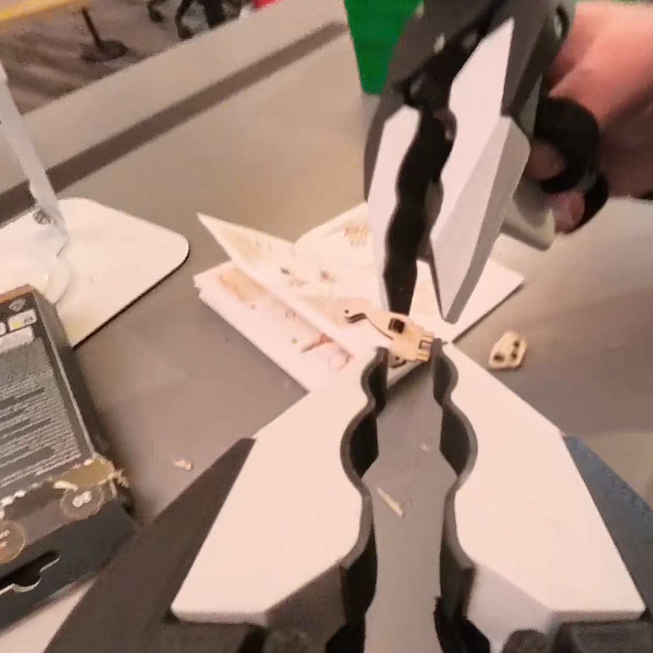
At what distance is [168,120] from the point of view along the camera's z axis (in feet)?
1.948

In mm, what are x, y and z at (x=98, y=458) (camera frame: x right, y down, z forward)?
(-113, 71, 251)

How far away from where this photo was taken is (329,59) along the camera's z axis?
0.678 metres

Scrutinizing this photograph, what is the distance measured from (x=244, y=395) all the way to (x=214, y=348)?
0.160 feet

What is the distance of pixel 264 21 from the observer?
2.671 feet

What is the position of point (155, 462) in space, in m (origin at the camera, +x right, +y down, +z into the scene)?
(-0.094, 0.080, 0.272)

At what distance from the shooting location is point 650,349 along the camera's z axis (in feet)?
0.877

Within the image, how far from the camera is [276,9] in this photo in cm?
85.1

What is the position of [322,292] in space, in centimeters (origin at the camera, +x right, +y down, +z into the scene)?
(0.1, -1.8, 30.3)

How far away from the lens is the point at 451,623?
0.179m

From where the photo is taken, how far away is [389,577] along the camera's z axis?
201mm

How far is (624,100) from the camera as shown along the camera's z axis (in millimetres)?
177

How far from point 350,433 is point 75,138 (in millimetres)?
595

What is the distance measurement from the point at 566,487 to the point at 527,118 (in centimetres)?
12.5

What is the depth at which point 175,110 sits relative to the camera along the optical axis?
611mm
